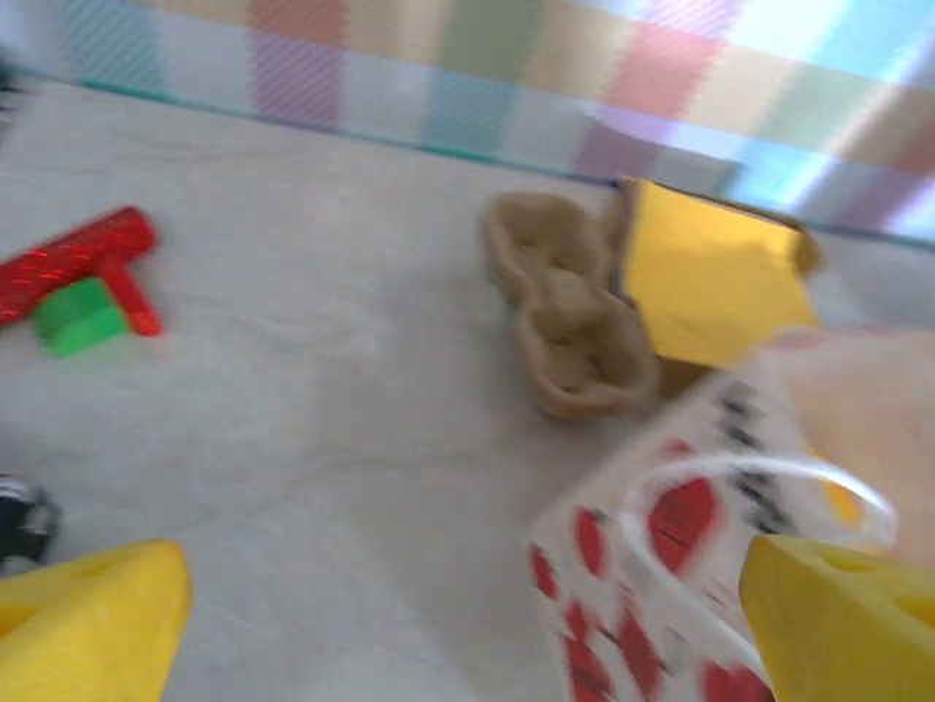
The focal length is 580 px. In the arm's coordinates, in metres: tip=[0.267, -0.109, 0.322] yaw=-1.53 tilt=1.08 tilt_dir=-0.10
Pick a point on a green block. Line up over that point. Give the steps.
Green block: pixel (79, 315)
Going straight down, the gripper lands at: (334, 701)
Error right in the picture ~ -0.202 m
Error up in the picture ~ 0.226 m
Picture right, in the arm's axes = (cos(yaw), sin(yaw)) = (cos(-1.53), sin(-1.53)) = (0.041, -0.999)
Picture up, in the arm's axes = (-sin(yaw), cos(yaw)) = (0.999, 0.041)
Move = error right * picture right + error up * picture up = -0.202 * (0.041, -0.999) + 0.226 * (0.999, 0.041) = (0.217, 0.211) m
New position = tip + move = (0.267, -0.109) + (0.217, 0.211) = (0.484, 0.102) m
Distance to move = sqrt(0.217**2 + 0.211**2) = 0.303 m
Already lined up (within 0.02 m)? 0.303 >= 0.02, so no
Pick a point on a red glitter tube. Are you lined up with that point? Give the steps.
Red glitter tube: pixel (121, 234)
Going straight down, the gripper lands at: (334, 701)
Error right in the picture ~ -0.195 m
Error up in the picture ~ 0.298 m
Picture right, in the arm's axes = (cos(yaw), sin(yaw)) = (cos(-1.53), sin(-1.53)) = (0.041, -0.999)
Picture up, in the arm's axes = (-sin(yaw), cos(yaw)) = (0.999, 0.041)
Move = error right * picture right + error up * picture up = -0.195 * (0.041, -0.999) + 0.298 * (0.999, 0.041) = (0.290, 0.207) m
New position = tip + move = (0.267, -0.109) + (0.290, 0.207) = (0.557, 0.098) m
Distance to move = sqrt(0.290**2 + 0.207**2) = 0.356 m
Lined up (within 0.02 m)? 0.356 >= 0.02, so no
